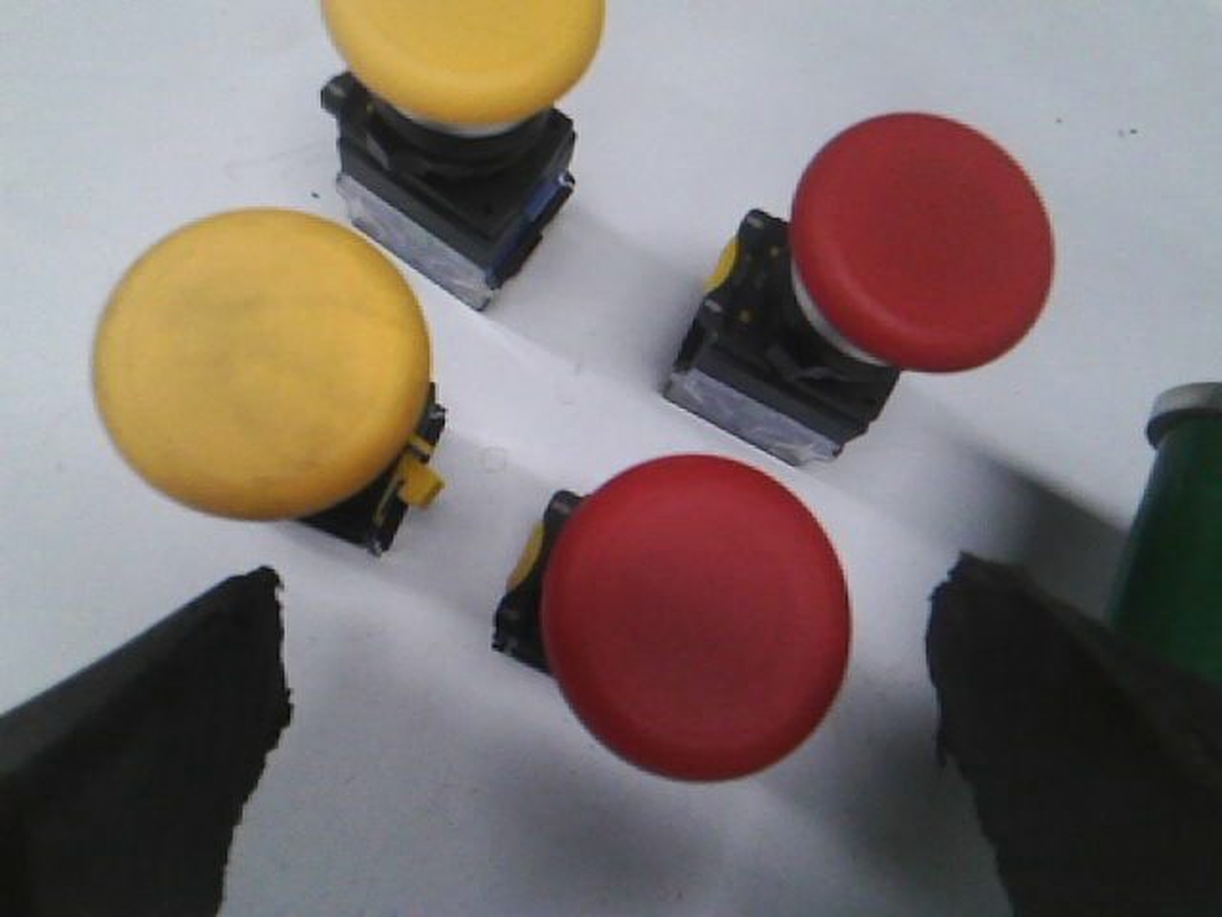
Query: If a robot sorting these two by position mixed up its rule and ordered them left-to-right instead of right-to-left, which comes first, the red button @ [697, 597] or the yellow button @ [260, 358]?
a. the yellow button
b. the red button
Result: a. the yellow button
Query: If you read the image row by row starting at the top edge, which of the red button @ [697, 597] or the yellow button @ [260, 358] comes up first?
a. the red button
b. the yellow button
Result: b. the yellow button
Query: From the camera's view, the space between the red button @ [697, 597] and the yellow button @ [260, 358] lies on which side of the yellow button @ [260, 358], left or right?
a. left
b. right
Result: b. right
